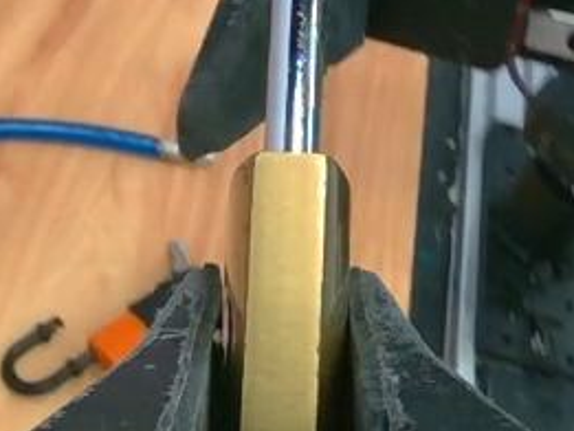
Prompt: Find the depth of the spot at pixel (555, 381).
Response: 54.8 centimeters.

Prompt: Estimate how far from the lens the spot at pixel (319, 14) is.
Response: 13.1 centimeters.

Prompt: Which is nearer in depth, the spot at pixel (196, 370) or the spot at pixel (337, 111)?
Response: The spot at pixel (196, 370).

